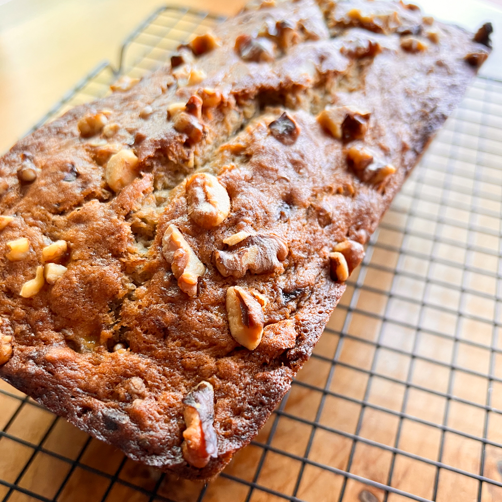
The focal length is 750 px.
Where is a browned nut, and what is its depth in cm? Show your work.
Location: (199, 426)
Edges: (199, 468), (201, 381)
Apparent span = √((201 - 199)² + (468 - 381)²) = 87 px
Real span ≈ 2.2 cm
Depth = focal length × real span / apparent span = 750 × 2.2 / 87 = 19.0 cm
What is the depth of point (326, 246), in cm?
22.8
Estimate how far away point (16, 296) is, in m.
0.21
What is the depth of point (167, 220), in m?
0.21
